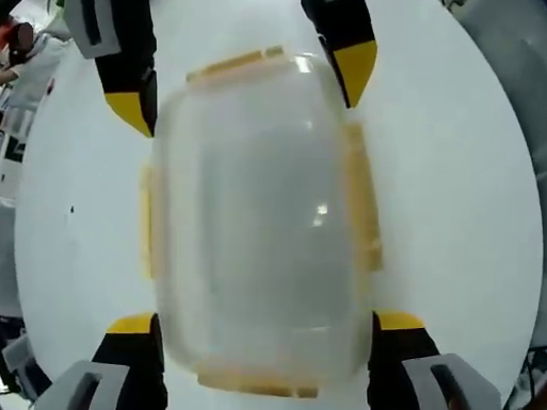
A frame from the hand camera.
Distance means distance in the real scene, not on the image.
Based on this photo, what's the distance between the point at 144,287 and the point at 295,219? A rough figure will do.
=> roughly 0.16 m
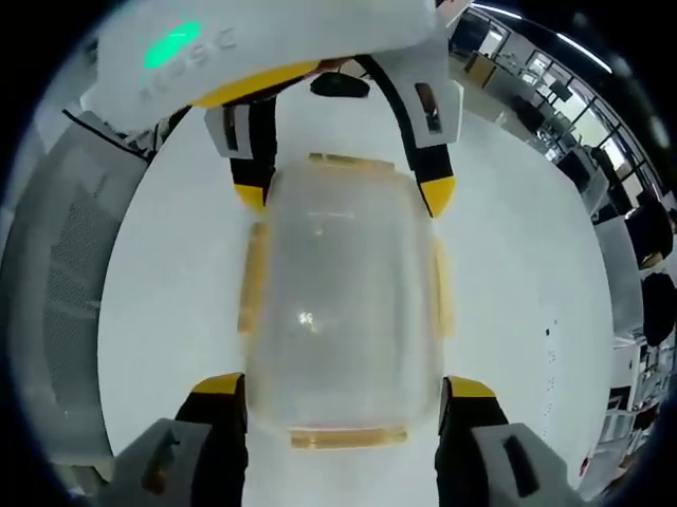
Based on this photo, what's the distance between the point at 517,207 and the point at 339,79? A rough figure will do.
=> roughly 0.37 m
